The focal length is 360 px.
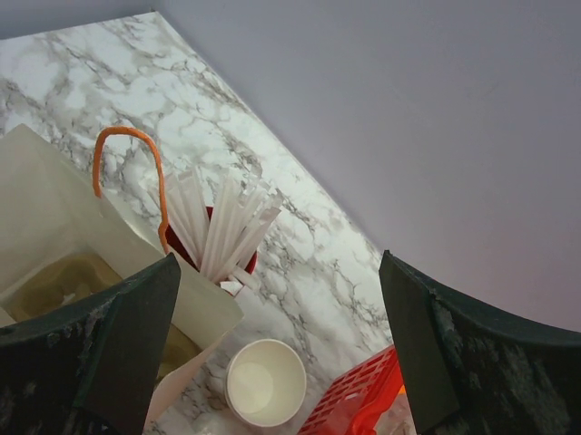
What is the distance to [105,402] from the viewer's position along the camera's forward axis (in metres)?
0.092

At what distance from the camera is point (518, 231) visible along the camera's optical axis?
45.9cm

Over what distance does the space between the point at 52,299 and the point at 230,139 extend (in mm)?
380

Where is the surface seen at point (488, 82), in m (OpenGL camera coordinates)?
(0.223, 0.156, -0.401)

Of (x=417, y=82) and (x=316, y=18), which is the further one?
(x=316, y=18)

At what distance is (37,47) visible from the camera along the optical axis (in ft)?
2.010

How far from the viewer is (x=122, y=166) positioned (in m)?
0.559

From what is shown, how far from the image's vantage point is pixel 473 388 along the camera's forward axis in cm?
7.4

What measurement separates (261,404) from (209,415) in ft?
0.217

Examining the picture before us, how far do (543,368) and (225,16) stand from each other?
0.727 metres

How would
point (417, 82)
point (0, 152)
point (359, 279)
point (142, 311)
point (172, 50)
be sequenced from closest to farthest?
1. point (142, 311)
2. point (0, 152)
3. point (417, 82)
4. point (359, 279)
5. point (172, 50)

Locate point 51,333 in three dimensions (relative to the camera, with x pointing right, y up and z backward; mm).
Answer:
(-50, -24, -73)

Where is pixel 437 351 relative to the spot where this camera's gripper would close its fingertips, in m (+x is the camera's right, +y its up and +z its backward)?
(0.044, -0.015, 0.056)

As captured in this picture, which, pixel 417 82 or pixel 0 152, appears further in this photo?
pixel 417 82

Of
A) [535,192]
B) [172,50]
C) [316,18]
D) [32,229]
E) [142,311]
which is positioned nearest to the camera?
[142,311]

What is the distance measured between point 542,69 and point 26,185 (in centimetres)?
49.3

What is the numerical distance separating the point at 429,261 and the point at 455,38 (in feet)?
1.093

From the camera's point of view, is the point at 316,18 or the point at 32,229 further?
the point at 316,18

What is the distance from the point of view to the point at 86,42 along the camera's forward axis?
2.144 ft

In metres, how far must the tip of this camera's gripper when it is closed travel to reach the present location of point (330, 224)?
0.497

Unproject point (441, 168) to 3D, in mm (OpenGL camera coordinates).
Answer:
(206, 71, -492)

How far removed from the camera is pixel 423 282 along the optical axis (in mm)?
111

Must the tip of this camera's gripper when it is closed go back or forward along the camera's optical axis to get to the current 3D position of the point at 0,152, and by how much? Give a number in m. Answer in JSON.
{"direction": "forward", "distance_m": 0.096}

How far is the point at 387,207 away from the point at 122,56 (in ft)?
1.846

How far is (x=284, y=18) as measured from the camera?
555mm

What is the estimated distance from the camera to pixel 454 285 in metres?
0.573

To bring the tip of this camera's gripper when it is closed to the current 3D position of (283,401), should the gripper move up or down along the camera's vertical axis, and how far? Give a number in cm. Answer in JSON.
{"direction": "down", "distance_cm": 18.8}
